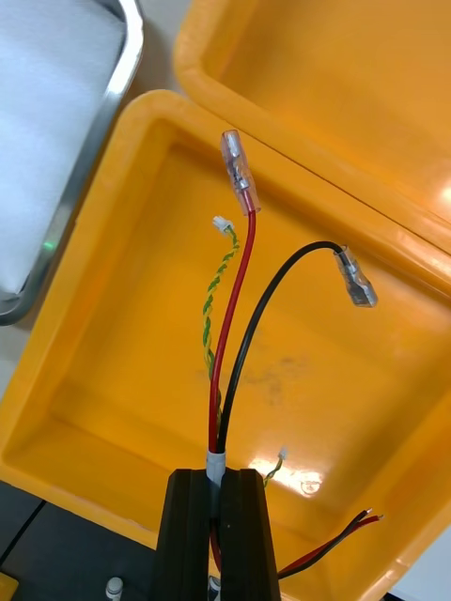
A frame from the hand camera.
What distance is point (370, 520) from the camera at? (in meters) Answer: 0.323 meters or so.
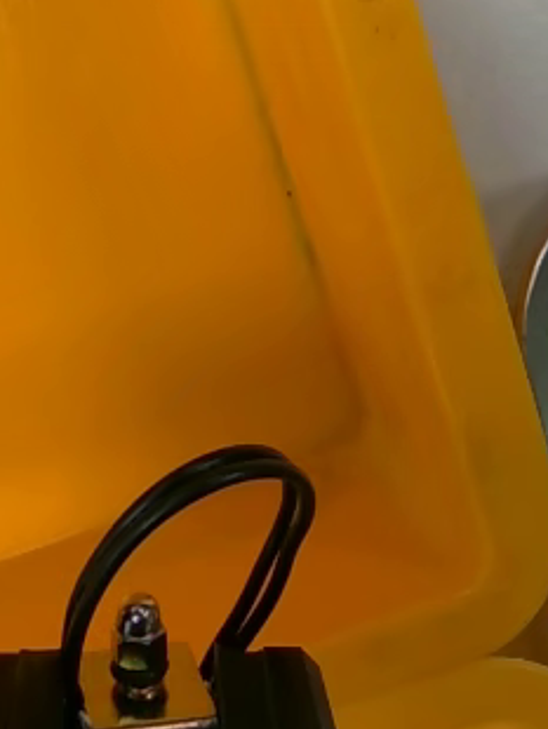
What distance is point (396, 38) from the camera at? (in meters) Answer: 0.153 meters or so.
